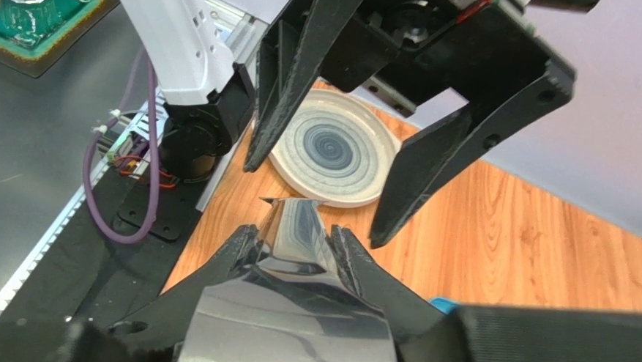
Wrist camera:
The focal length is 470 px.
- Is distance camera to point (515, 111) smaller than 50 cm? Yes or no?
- Yes
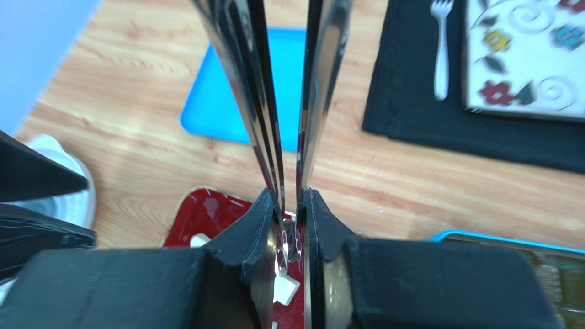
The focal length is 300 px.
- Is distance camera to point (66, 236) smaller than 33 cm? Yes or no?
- Yes
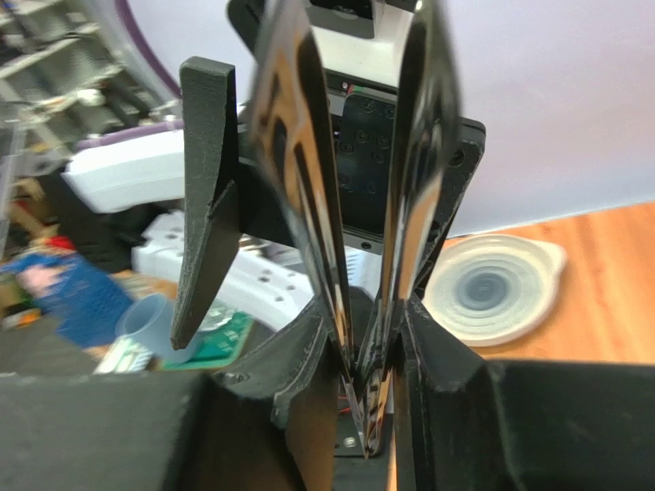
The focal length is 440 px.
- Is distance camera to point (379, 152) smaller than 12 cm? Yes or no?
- No
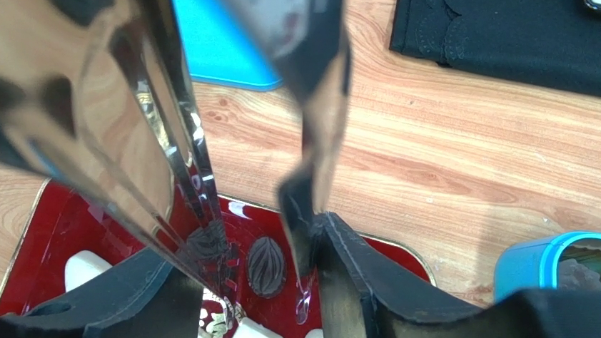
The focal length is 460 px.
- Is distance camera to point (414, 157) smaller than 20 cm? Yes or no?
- No
